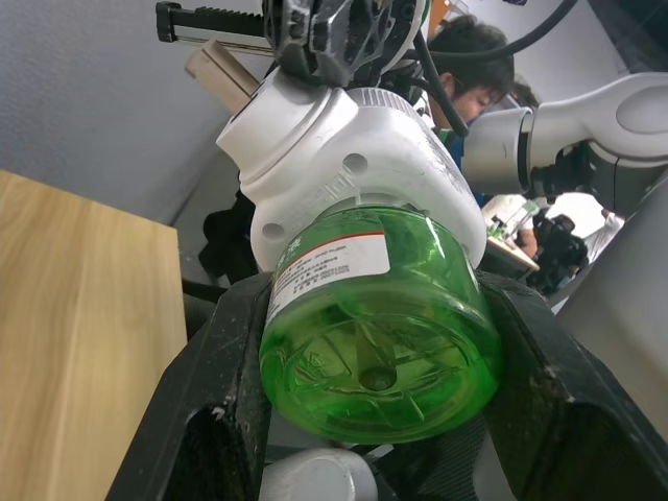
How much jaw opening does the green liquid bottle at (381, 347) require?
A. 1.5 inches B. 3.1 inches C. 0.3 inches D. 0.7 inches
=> A.
